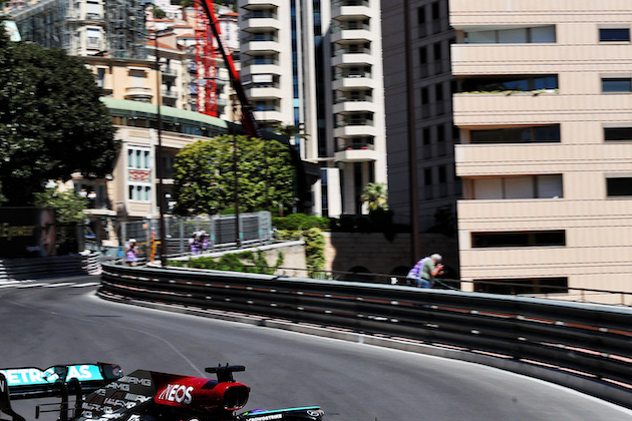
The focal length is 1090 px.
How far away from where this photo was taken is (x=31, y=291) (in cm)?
4482

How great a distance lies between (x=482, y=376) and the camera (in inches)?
655

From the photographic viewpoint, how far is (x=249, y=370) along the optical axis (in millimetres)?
16546

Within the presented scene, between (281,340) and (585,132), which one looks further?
(585,132)

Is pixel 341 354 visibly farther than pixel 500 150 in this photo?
No

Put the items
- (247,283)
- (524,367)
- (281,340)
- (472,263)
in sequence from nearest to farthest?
(524,367), (281,340), (247,283), (472,263)

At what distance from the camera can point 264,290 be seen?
26.8 metres

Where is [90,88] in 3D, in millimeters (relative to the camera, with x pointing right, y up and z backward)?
(-15532, 8410, -75283)

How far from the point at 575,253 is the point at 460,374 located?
111 ft

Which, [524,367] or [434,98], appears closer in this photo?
[524,367]

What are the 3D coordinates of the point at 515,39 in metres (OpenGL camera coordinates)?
(9.32, 8.00, -50.64)

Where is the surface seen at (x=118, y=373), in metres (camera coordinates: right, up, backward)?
(-1.70, -1.41, -9.41)

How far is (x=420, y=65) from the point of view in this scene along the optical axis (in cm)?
7615

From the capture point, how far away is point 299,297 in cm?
2518

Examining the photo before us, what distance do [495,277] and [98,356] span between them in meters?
33.0

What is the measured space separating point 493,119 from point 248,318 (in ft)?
82.9

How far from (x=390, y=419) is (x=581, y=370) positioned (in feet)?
15.5

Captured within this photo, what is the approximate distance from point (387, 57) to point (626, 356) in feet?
191

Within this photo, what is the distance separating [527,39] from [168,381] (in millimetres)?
45101

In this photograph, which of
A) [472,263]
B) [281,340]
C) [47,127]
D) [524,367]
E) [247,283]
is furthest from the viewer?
[47,127]

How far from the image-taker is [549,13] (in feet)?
165

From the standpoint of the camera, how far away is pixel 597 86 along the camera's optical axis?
50.6 m

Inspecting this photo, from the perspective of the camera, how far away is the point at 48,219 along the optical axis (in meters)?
56.1
